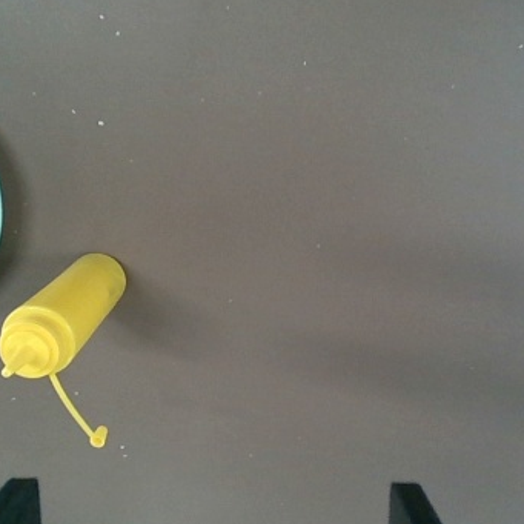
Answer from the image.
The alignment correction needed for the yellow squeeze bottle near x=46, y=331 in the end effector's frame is 4.6 inches to the left and 0.2 inches up.
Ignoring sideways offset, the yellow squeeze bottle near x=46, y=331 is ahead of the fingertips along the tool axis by 7.9 inches.
